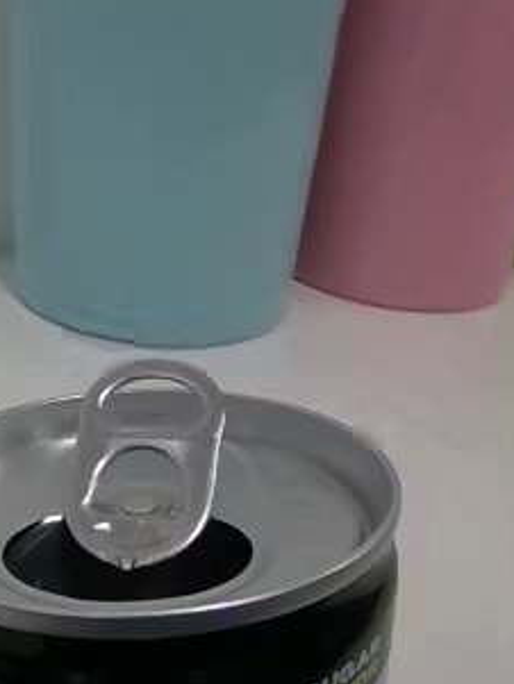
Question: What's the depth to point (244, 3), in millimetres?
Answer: 381 millimetres

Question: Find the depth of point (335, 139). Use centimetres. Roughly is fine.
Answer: 50 centimetres

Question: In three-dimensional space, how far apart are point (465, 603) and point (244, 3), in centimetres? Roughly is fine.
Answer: 25 centimetres

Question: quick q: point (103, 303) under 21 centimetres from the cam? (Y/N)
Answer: N

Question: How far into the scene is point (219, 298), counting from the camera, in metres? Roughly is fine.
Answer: 0.44 metres

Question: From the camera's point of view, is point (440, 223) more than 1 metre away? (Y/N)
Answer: N

